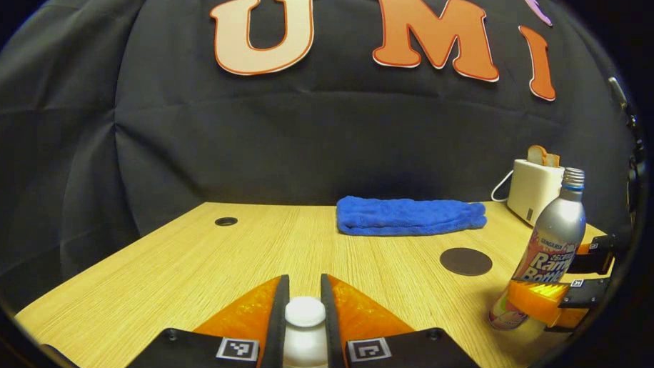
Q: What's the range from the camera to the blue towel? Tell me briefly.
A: Around 0.475 meters.
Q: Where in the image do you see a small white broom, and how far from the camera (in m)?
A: I can't spot any small white broom.
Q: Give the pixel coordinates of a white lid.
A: [305, 311]
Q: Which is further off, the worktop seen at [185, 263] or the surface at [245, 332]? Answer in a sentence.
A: The more distant is the worktop seen at [185, 263].
